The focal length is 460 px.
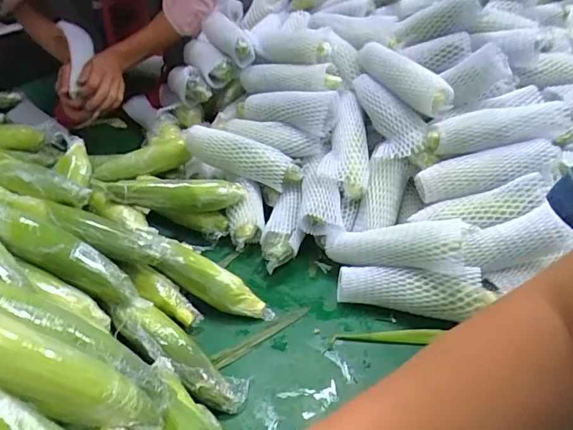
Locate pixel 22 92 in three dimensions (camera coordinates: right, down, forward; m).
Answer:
(-0.702, -0.325, 1.228)

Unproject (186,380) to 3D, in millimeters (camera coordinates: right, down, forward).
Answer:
(-126, 210, 584)

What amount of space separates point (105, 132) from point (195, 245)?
0.582 metres

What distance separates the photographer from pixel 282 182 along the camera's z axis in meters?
0.881

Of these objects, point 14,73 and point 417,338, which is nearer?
point 417,338

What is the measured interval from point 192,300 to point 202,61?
0.617 m

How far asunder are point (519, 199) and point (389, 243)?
8.71 inches

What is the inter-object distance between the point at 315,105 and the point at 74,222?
467mm

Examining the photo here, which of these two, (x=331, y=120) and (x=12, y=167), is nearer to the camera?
(x=12, y=167)

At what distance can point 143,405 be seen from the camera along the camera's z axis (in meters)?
0.426

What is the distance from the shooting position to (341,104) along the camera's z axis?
34.25 inches

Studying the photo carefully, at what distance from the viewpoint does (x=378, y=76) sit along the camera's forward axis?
898mm

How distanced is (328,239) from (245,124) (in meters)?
0.309

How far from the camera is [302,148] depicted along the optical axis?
0.889 metres

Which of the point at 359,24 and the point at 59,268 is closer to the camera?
the point at 59,268

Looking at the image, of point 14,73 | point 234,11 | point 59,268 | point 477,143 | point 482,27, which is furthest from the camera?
point 234,11

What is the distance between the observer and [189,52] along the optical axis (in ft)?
3.731

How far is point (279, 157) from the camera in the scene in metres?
0.876

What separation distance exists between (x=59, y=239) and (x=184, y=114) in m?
0.539

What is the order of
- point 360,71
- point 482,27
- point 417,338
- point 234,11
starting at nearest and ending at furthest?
point 417,338
point 482,27
point 360,71
point 234,11

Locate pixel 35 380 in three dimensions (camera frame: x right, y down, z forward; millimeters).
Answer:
(-198, 131, 365)

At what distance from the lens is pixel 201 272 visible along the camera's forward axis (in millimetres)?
709

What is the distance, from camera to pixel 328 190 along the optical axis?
0.815 meters
